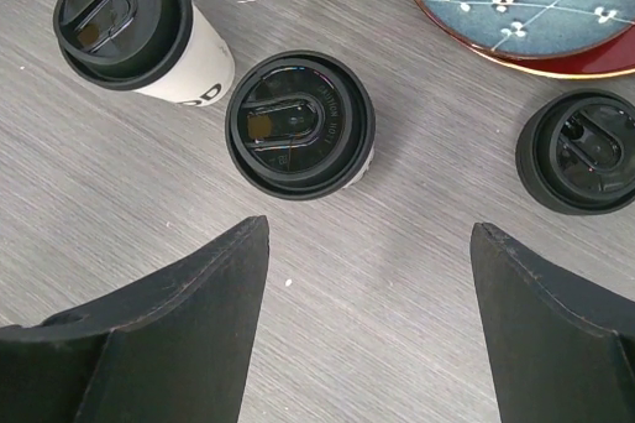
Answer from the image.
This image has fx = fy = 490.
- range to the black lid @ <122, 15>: 29 centimetres
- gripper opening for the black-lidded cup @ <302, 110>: 8 centimetres
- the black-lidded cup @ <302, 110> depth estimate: 27 centimetres
